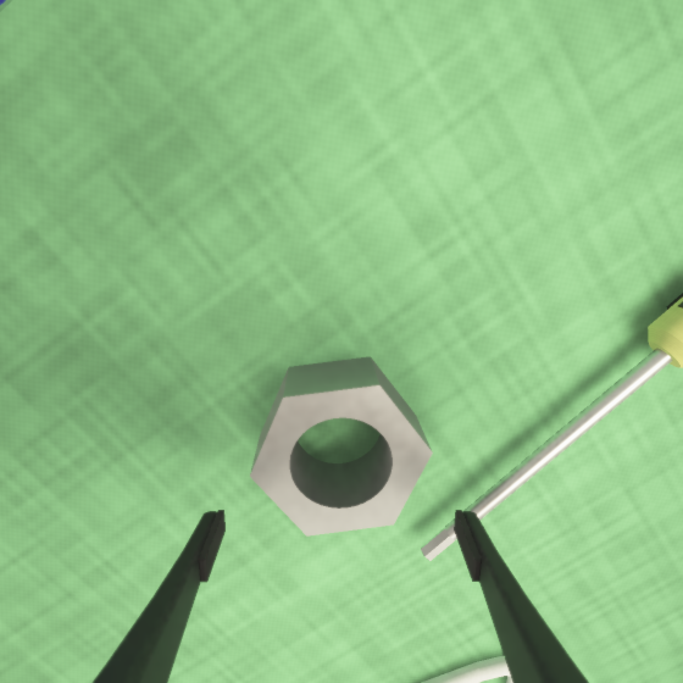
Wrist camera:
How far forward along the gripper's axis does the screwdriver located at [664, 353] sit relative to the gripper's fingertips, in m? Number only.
0.018

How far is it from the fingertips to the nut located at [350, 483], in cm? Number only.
1.5

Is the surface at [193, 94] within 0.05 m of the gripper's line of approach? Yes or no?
no

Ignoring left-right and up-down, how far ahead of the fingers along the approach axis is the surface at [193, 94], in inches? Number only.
0.9

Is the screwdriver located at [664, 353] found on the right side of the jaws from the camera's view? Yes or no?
yes

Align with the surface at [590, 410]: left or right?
right

